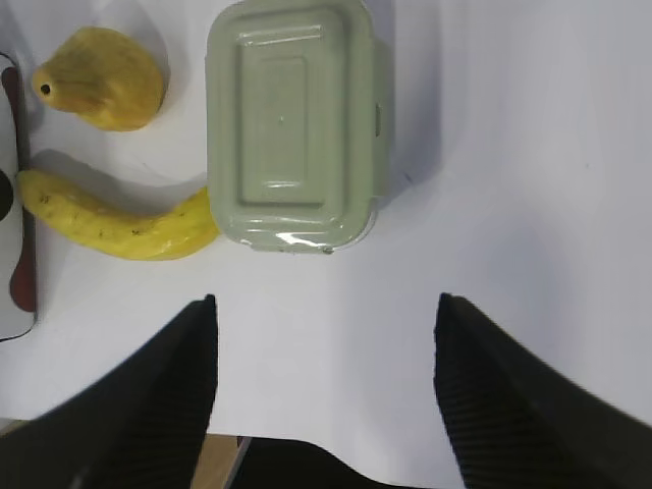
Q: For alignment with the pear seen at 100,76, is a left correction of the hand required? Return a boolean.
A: True
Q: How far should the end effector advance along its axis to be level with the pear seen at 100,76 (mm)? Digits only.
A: 233
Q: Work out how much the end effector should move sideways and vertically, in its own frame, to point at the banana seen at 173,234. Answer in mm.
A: 96 left, 70 down
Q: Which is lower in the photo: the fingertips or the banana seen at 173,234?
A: The fingertips
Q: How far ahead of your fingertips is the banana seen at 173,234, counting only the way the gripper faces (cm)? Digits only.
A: 20.3
